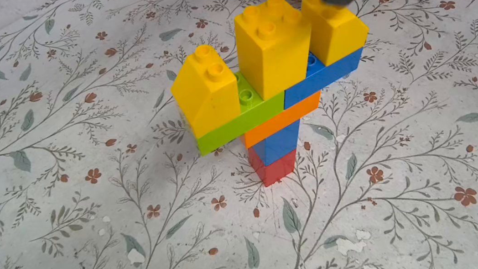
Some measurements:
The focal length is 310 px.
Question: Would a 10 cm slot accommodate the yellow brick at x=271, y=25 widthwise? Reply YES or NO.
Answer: YES

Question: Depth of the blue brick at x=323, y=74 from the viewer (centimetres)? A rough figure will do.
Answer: roughly 17 cm

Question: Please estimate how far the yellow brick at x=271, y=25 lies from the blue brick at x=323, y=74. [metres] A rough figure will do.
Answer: roughly 0.05 m

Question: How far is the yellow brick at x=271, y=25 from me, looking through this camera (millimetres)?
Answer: roughly 143 mm

